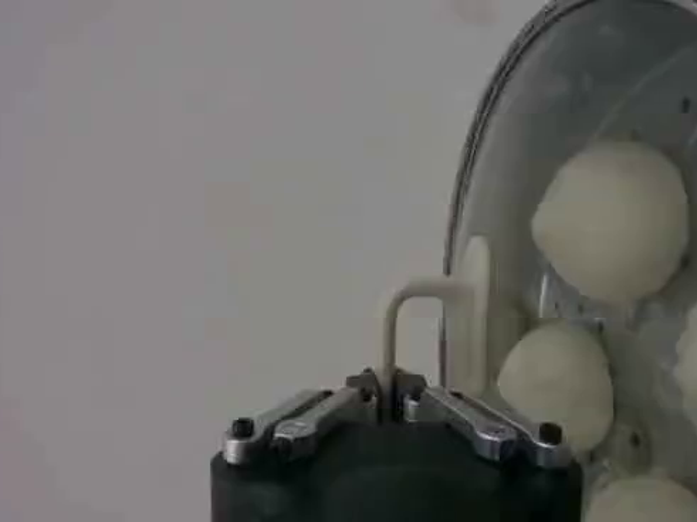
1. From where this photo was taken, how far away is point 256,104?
approximately 50.9 cm
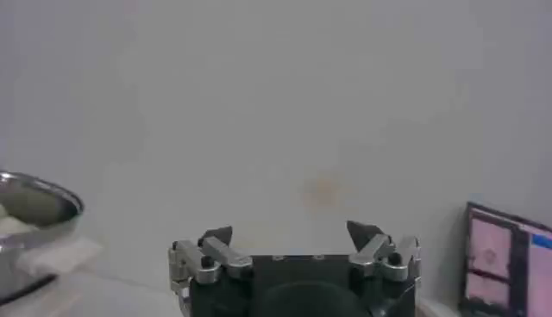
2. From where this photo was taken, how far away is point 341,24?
approximately 65.6 cm
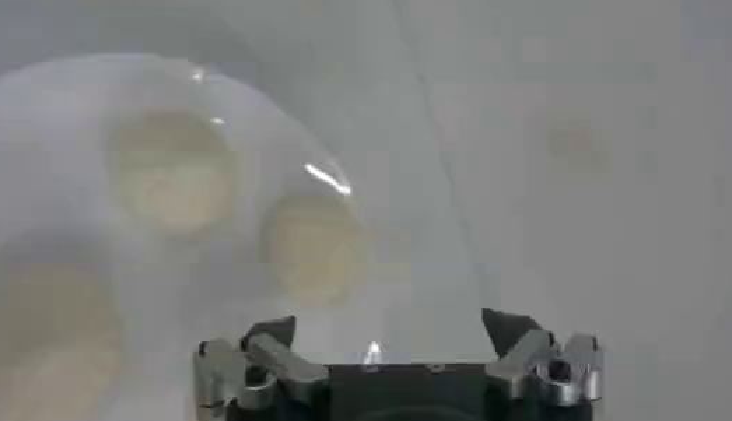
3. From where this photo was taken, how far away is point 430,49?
approximately 53.1 cm
